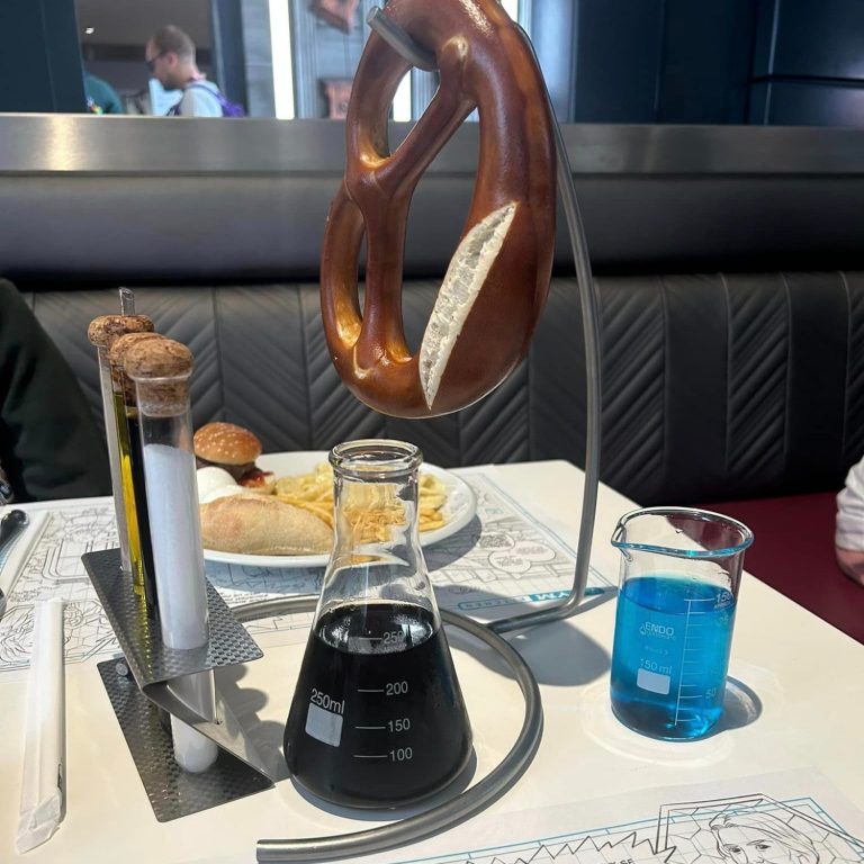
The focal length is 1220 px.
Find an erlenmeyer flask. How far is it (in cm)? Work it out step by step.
Pixel: (376, 649)
Edge pixels: (376, 440), (376, 804)
Size in the image = 804 - 440 = 364 px
True size ≈ 14.3 cm
Depth = focal length × true size / size in the image = 1220 × 14.3 / 364 = 47.9 cm
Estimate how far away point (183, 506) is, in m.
0.471
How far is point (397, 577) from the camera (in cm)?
49.3
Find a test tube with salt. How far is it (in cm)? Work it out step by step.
Pixel: (174, 525)
Edge pixels: (158, 340), (198, 768)
Size in the image = √((198 - 158)² + (768 - 340)²) = 430 px
True size ≈ 16.5 cm
Depth = focal length × true size / size in the image = 1220 × 16.5 / 430 = 46.8 cm
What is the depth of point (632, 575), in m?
0.547
